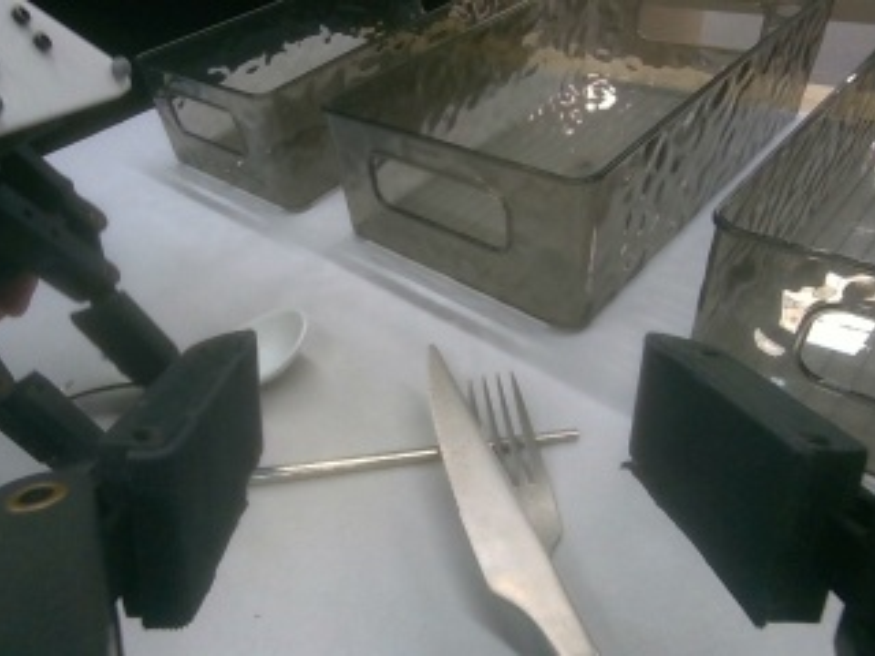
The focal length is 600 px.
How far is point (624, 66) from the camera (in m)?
0.436
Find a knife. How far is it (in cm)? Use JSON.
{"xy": [512, 556], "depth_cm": 17.6}
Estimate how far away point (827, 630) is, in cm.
16.5
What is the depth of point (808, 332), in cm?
18.0
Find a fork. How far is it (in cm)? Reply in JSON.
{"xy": [512, 438], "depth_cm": 22.5}
